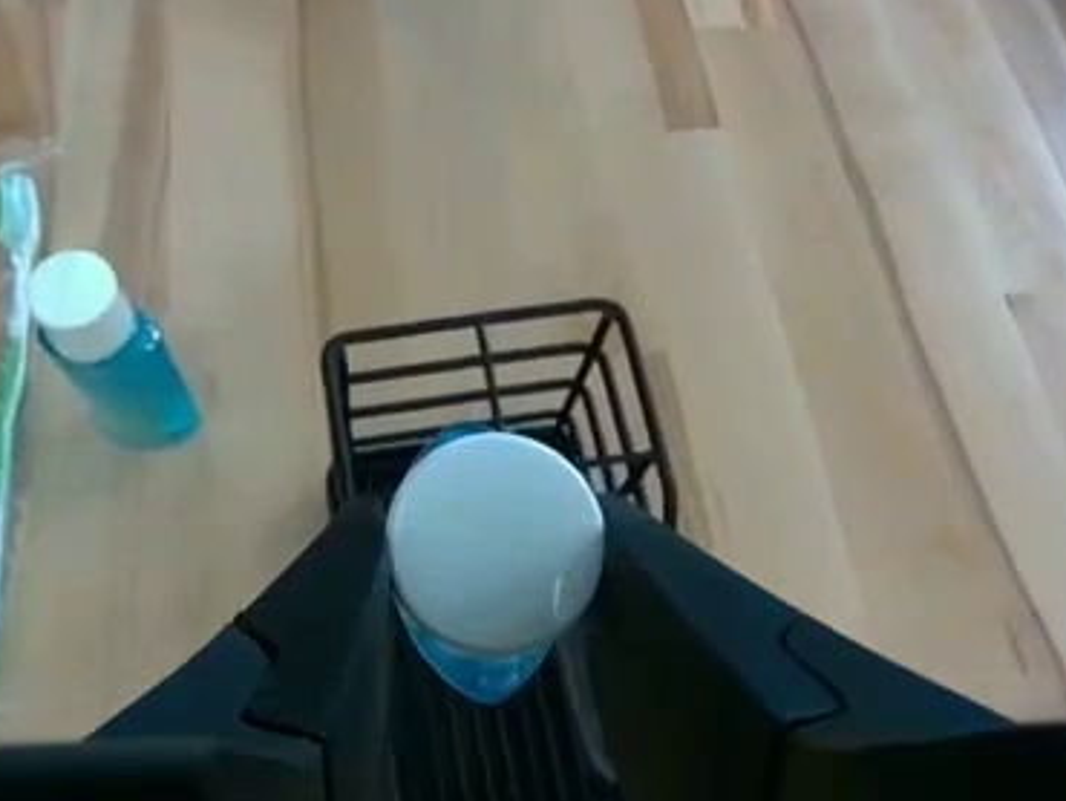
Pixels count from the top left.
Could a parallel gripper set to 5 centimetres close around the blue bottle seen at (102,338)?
Yep
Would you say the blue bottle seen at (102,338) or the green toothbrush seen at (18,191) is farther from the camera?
green toothbrush
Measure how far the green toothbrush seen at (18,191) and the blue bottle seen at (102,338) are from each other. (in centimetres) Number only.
12.9
